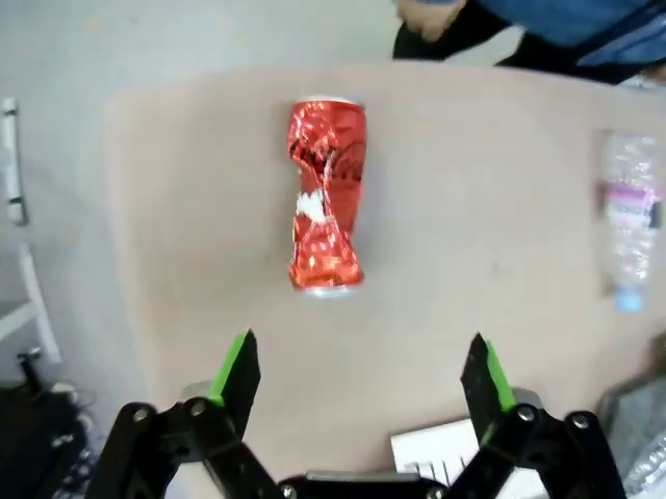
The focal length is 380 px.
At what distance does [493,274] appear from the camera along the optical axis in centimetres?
31.0

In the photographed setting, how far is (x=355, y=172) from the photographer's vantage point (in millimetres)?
249

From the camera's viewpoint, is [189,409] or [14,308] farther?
[14,308]

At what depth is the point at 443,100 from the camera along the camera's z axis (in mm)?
279

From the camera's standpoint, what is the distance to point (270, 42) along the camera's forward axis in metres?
1.026

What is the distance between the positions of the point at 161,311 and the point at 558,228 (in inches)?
14.23

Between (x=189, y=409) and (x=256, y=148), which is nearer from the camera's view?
(x=189, y=409)

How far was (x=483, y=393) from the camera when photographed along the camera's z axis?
0.116 metres

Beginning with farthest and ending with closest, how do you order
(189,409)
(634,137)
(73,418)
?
1. (73,418)
2. (634,137)
3. (189,409)

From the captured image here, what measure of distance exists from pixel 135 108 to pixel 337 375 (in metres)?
0.285

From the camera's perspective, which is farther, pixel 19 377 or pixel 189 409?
pixel 19 377

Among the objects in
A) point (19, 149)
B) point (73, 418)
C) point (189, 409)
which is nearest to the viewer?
point (189, 409)

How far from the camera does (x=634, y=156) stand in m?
0.254

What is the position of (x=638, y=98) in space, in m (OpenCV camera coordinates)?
(0.331, -0.170, 0.285)

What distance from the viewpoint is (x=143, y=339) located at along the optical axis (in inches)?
11.90

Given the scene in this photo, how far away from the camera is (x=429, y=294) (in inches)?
12.16

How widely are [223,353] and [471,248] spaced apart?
0.230m

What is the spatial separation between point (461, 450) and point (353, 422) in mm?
107

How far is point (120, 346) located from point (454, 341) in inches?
49.33

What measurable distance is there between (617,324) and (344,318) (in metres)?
0.311

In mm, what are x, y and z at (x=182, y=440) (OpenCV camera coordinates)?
(-43, 53, 92)

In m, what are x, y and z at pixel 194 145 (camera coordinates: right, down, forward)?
(-0.109, -0.086, 0.273)

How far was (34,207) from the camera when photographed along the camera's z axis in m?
1.058
